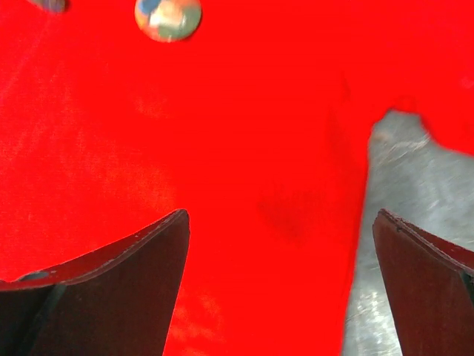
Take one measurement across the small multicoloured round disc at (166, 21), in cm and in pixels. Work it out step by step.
Physical span ≈ 4.2 cm
Edge pixels: (136, 21), (199, 21)
Apparent span = 199 - 136 = 63 px
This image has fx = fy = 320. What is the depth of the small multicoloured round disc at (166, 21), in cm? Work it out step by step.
Distance from the camera = focal length · physical span / apparent span = 320 · 4.2 / 63 = 21.3 cm
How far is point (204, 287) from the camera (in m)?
0.206
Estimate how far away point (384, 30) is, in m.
0.200
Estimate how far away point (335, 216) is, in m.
0.197
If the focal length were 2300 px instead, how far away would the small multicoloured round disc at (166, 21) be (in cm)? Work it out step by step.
Distance from the camera = focal length · physical span / apparent span = 2300 · 4.2 / 63 = 153.3 cm
